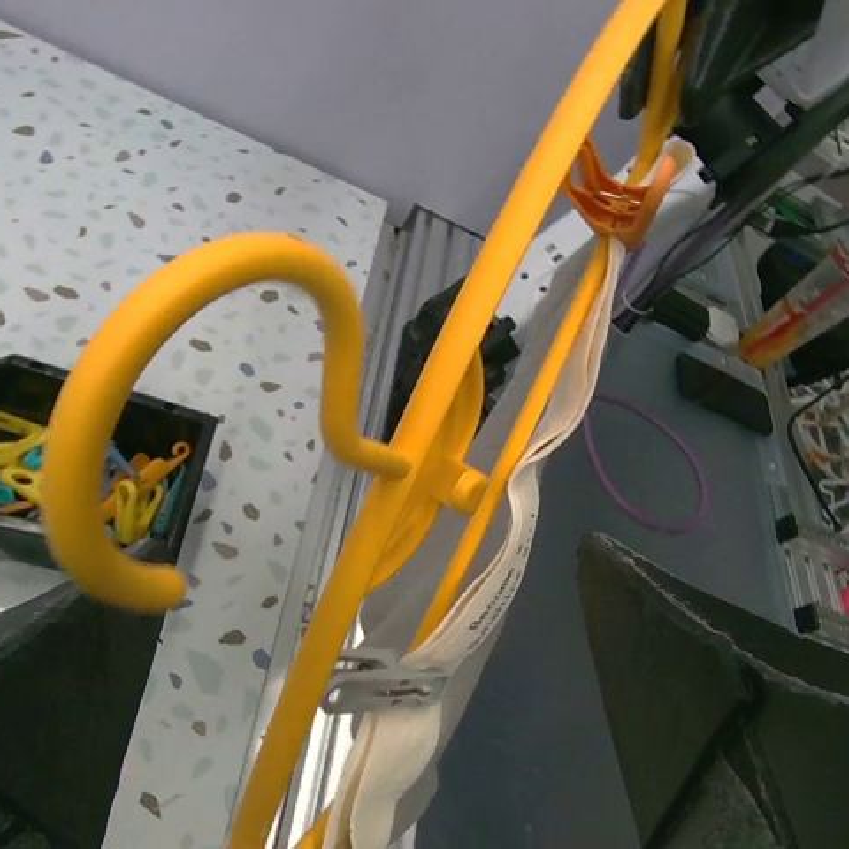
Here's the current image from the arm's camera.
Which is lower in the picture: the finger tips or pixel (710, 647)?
Pixel (710, 647) is lower in the picture.
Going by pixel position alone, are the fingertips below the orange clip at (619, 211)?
Yes.
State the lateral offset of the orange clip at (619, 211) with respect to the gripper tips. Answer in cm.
Close to 7.4 cm to the right.
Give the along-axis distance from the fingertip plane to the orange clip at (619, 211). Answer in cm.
The orange clip at (619, 211) is 11.4 cm ahead.
